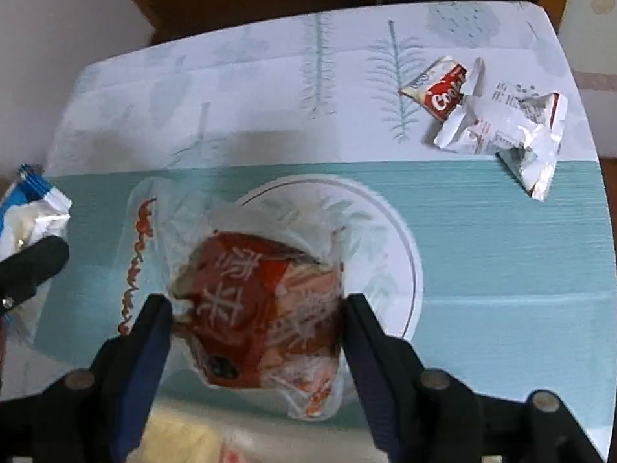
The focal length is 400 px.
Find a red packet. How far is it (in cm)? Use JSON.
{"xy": [254, 305], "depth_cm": 10.4}
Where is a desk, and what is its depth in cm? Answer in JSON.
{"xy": [481, 208], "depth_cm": 29.3}
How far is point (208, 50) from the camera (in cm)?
48.2
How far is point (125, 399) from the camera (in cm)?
7.4
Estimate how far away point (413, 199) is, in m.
0.32
